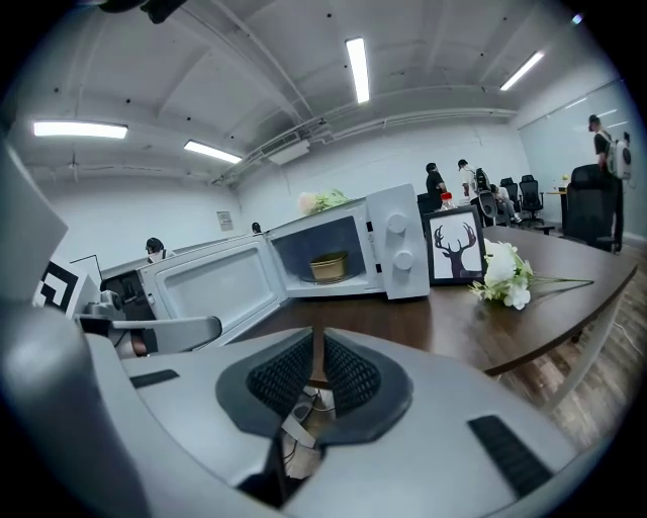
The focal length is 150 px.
At what distance from the camera does the surface at <280, 121> appear?

About 2.60 metres.

quick q: the surface at <341, 205> farther from cam than the surface at <256, 165>?

No.

Would you say the surface at <445, 341> lies more than 0.4 metres from where the camera is?

No.

Let me know the depth of the surface at <259, 181>.

About 3.97 metres.

How far away does the surface at <364, 156> sit from the point where this was shot?

About 3.07 metres.

Need depth of the surface at <417, 148> from the camera.

About 2.66 metres.

how far is it the surface at <364, 156> to the surface at <280, 121>

About 2.01 metres.

how far the surface at <259, 181> from the surface at <445, 341>

About 4.86 metres.

